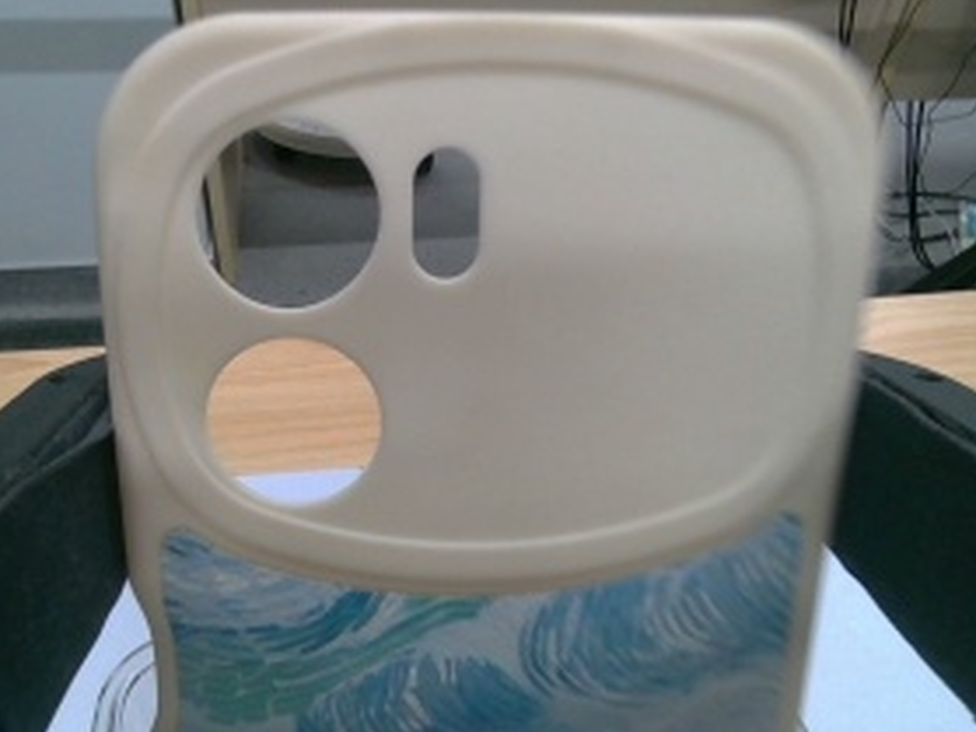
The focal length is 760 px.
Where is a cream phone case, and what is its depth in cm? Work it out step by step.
Position in the image: (494, 355)
Endpoints: (110, 385), (855, 385)
Span in pixels = 855 - 110 = 745 px
Physical span: about 7.9 cm
Distance from the camera = focal length * physical span / span in pixels = 760 * 7.9 / 745 = 8.1 cm
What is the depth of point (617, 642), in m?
0.085
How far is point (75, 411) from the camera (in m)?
0.080
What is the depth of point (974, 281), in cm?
128.2
